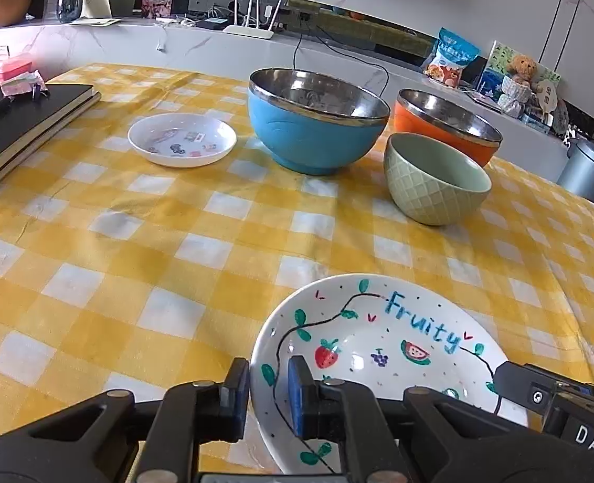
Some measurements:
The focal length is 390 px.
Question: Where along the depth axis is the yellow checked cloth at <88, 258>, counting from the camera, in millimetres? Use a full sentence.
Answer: The range from the camera to the yellow checked cloth at <88, 258> is 211 millimetres.

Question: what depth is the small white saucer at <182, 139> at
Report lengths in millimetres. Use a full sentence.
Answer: Measured from the camera, the small white saucer at <182, 139> is 347 millimetres away.

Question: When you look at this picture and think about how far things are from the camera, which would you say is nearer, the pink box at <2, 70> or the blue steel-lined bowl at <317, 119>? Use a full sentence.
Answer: Comparing the pink box at <2, 70> with the blue steel-lined bowl at <317, 119>, the nearer to the camera is the blue steel-lined bowl.

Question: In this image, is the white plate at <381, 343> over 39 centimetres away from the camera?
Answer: No.

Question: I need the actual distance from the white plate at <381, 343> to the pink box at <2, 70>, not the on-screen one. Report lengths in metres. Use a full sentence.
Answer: The 3D distance between the white plate at <381, 343> and the pink box at <2, 70> comes to 1.882 metres.

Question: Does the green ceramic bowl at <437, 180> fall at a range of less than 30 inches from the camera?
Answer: Yes.

